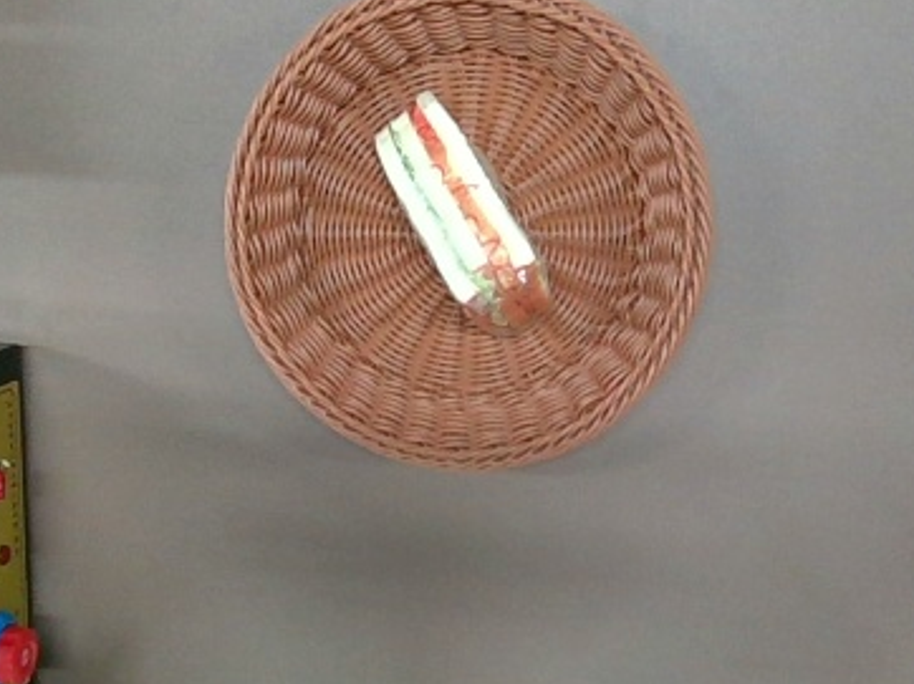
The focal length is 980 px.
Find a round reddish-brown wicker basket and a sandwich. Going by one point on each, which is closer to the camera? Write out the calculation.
Round reddish-brown wicker basket: pixel (314, 326), depth ≈ 64.2 cm
Sandwich: pixel (460, 210), depth ≈ 53.9 cm
Depths: 53.9 < 64.2
Answer: sandwich
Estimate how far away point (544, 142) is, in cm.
61.4
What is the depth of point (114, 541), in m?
0.71
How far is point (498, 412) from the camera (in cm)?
64.7
